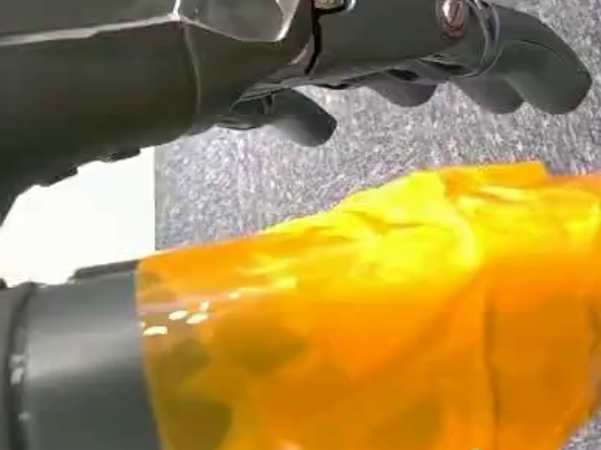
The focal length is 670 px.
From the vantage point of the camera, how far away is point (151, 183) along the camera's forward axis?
1.48 metres

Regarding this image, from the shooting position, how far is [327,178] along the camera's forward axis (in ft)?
3.19

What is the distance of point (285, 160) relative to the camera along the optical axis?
1073 millimetres

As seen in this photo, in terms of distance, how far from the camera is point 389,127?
2.912 feet

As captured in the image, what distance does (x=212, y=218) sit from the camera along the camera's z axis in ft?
4.05

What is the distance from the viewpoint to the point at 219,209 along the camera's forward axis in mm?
1219

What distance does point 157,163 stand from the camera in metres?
1.49

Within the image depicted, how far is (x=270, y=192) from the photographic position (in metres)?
1.09

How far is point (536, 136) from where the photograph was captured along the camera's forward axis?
0.69m
